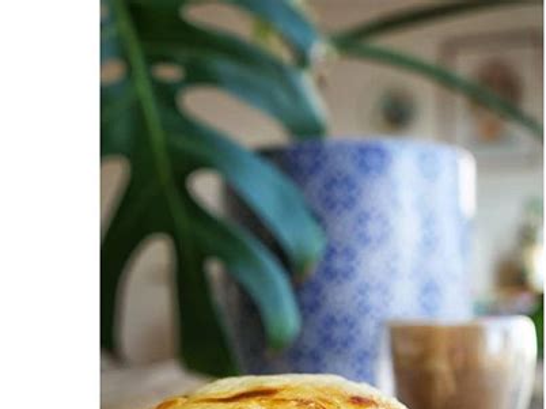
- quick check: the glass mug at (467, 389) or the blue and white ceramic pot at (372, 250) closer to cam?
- The glass mug.
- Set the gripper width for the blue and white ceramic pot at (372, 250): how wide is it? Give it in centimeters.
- 17.6 centimeters.
